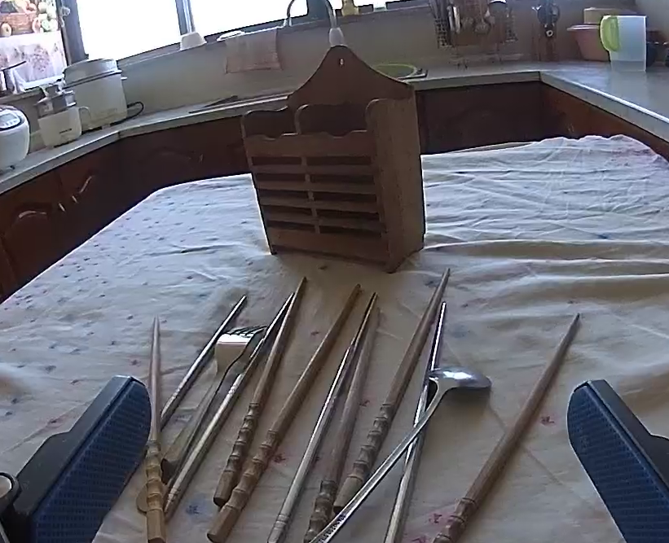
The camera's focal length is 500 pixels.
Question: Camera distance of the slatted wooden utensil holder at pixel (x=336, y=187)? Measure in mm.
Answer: About 407 millimetres.

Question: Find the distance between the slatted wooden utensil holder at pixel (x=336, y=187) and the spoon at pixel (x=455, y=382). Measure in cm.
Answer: About 20.6 centimetres.

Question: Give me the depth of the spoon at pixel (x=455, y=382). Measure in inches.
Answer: About 10.2 inches.

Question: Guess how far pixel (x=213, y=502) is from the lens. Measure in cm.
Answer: About 21.6 centimetres.

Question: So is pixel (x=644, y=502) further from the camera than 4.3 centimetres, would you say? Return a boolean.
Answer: True

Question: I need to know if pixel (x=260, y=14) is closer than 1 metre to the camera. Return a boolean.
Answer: False

